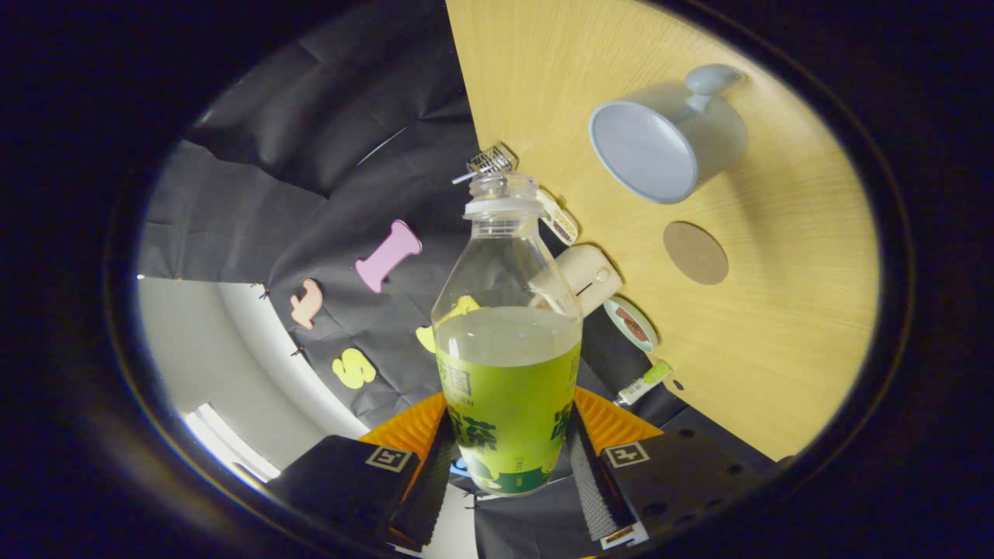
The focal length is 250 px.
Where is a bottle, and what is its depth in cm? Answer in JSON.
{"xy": [505, 313], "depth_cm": 8.1}
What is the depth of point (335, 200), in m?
0.790
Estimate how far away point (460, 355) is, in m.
0.081
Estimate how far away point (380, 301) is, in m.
0.819
